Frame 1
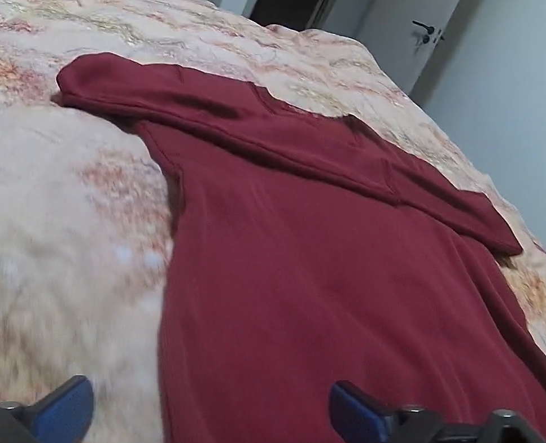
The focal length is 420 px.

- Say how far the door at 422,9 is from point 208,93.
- approximately 93.2 inches
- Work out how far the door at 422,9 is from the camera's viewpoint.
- approximately 88.4 inches
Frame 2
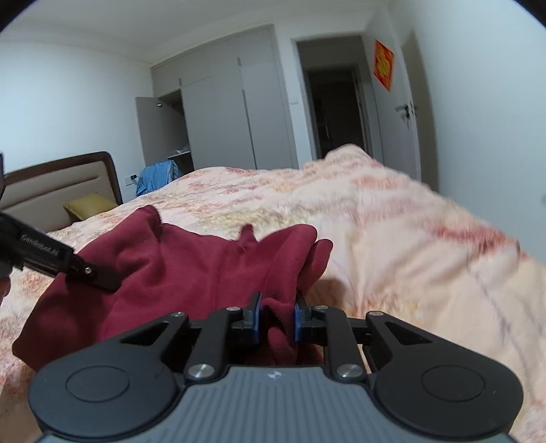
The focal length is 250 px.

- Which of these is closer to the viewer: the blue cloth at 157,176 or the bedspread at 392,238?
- the bedspread
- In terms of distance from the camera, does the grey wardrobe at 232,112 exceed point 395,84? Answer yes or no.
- yes
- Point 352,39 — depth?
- approximately 88.6 inches
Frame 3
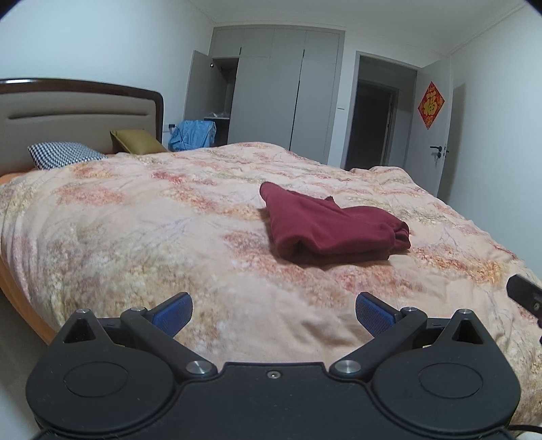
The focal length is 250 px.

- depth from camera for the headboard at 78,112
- approximately 45.2 inches
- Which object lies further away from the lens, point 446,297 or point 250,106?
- point 250,106
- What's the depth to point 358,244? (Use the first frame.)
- approximately 11.9 inches
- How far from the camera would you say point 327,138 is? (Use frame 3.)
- approximately 113.0 inches
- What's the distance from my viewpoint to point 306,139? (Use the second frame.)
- approximately 104.8 inches
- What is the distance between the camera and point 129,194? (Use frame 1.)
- approximately 9.3 inches
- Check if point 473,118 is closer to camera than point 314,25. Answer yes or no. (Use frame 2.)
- yes
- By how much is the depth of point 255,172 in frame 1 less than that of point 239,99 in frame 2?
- 90.1 inches
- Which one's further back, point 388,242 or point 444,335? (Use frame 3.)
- point 388,242
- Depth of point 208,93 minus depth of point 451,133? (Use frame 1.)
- approximately -75.4 inches
